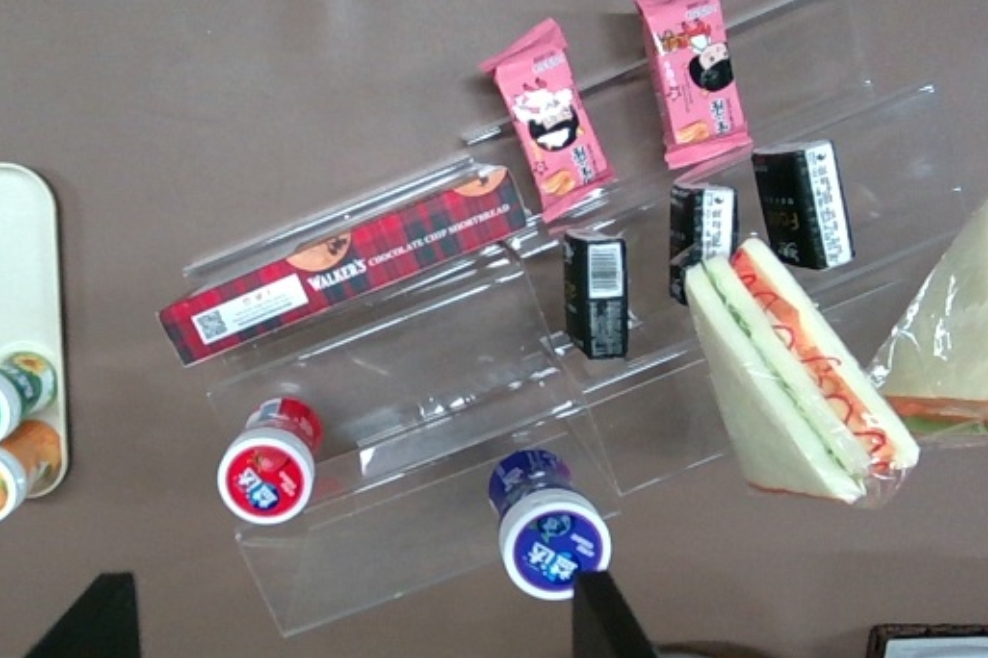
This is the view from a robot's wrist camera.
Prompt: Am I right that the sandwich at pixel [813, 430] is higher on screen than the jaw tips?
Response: Yes

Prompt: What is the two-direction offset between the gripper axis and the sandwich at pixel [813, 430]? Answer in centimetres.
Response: Right 20.7 centimetres; down 2.5 centimetres

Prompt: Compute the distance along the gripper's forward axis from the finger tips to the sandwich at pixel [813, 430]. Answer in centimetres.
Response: Approx. 20.5 centimetres

